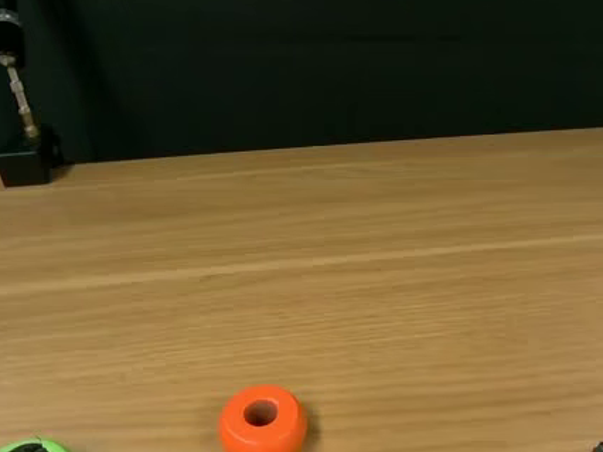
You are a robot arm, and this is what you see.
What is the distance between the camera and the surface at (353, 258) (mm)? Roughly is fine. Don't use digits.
four hundred twenty-one millimetres
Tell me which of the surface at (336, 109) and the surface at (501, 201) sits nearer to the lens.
the surface at (501, 201)
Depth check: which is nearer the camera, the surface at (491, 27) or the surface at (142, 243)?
the surface at (142, 243)
